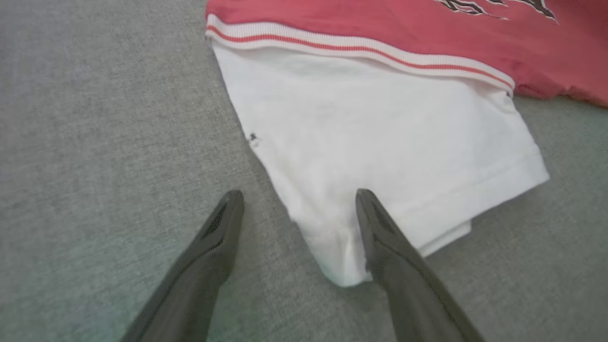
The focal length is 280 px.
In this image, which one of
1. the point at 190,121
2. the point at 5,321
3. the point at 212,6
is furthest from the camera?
the point at 212,6

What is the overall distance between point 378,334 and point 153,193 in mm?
91

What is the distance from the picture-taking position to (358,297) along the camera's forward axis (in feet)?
0.32

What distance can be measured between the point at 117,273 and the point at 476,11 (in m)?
0.26

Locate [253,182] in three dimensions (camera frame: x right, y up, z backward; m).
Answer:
(-0.019, -0.004, -0.109)

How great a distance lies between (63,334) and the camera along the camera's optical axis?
0.247ft

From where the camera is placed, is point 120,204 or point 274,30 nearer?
point 120,204

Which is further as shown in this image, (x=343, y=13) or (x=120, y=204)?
(x=343, y=13)

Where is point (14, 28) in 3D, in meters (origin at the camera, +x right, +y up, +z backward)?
(-0.141, 0.069, -0.128)

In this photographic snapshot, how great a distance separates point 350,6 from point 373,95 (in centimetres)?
6.2

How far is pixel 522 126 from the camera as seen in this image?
134 mm

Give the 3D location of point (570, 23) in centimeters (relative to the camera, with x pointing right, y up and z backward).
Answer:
(22.8, 12.6, -23.6)

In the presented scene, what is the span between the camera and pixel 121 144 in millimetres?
105

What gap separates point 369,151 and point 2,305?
133mm

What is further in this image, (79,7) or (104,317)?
(79,7)

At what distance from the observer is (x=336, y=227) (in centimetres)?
10.1

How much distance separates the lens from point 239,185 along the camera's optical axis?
107 mm

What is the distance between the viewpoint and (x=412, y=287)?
6.8 cm

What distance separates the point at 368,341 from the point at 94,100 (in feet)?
0.46

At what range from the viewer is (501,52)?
166 mm

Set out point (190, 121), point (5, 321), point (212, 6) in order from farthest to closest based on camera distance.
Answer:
point (212, 6) > point (190, 121) > point (5, 321)

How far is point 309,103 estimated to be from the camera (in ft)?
0.43
